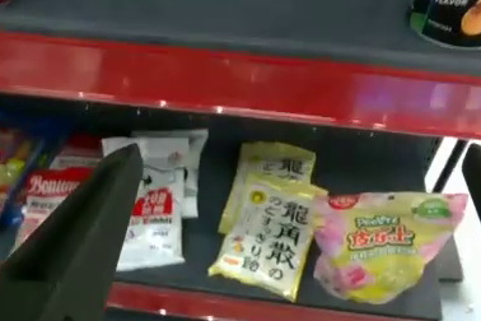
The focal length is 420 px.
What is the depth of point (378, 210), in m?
0.489
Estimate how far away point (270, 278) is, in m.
0.601
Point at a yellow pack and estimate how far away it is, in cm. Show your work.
Position in the image: (267, 238)
Edges: (235, 221), (309, 245)
Size in pixels = √((309 - 235)² + (245 - 221)²) = 78 px
Physical size ≈ 11.8 cm
Distance = focal length · physical size / size in pixels = 420 · 11.8 / 78 = 63.5 cm
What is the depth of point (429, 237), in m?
0.508
